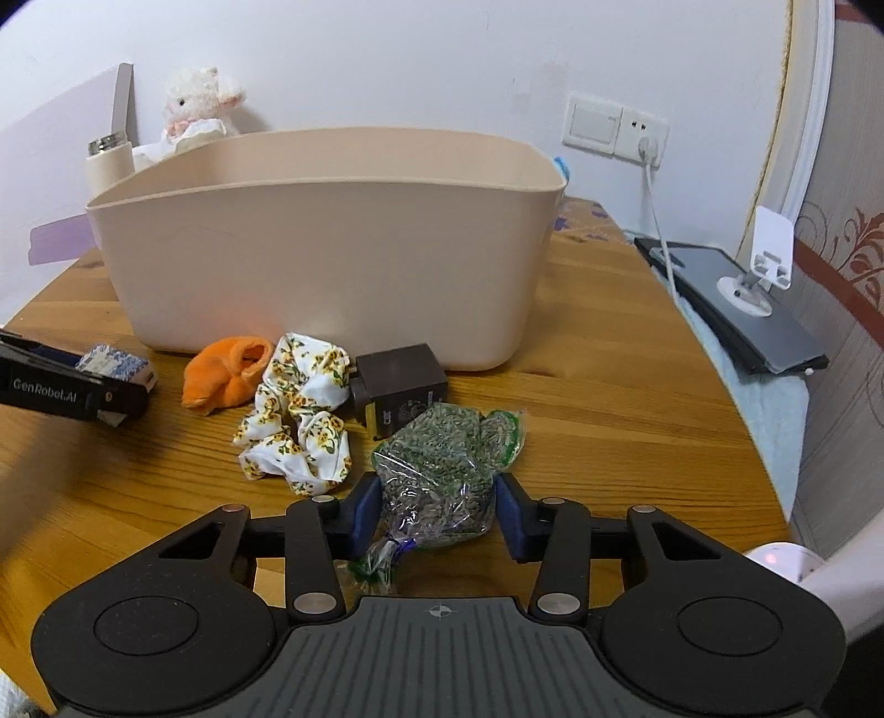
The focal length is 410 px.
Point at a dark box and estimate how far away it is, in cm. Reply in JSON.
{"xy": [394, 385], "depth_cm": 19.6}
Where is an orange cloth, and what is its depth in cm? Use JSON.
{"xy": [222, 375], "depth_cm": 20.1}
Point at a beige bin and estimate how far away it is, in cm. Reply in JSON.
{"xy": [363, 240], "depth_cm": 17.7}
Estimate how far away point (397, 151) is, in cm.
31.9
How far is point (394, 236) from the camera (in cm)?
17.5
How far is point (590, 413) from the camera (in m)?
0.23
